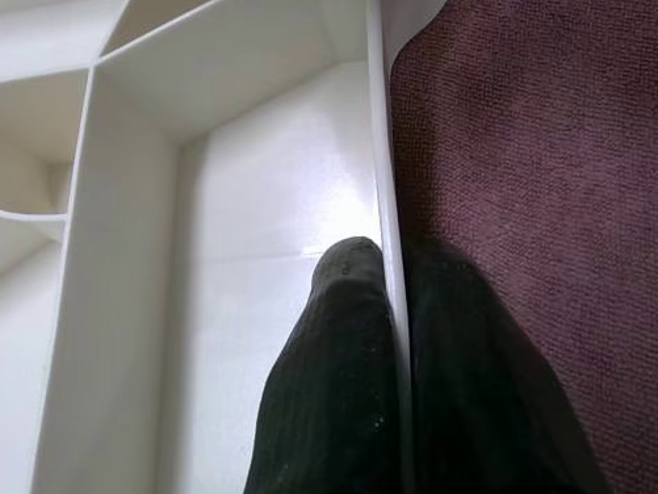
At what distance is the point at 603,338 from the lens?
0.331 feet

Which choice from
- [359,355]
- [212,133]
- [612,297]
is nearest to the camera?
[359,355]

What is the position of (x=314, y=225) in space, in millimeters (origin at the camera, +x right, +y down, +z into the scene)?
(-3, -5, 130)

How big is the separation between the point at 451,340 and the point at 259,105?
105 millimetres

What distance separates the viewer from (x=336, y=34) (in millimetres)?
127

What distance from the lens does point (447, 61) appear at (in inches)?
5.21

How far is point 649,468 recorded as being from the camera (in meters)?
0.090

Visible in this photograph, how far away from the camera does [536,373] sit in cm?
6.1

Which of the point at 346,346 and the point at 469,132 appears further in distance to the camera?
the point at 469,132

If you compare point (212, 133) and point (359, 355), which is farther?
point (212, 133)

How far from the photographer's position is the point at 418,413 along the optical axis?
6.3cm

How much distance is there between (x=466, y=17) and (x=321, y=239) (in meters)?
0.069

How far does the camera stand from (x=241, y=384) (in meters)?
0.126

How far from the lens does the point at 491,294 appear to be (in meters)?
0.070

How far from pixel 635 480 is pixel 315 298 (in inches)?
2.52

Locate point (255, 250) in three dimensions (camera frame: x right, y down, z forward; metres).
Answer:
(-0.019, 0.001, 0.136)

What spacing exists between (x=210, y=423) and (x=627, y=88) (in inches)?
4.83

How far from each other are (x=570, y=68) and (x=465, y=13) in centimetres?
3.1

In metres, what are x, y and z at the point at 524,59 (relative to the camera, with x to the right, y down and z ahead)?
(0.047, -0.045, 0.125)

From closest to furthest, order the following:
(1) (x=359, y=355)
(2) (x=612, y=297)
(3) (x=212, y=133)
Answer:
1. (1) (x=359, y=355)
2. (2) (x=612, y=297)
3. (3) (x=212, y=133)

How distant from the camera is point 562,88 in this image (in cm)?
12.2

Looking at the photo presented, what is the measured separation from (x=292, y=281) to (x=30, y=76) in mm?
87

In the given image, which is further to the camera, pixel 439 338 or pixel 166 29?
pixel 166 29
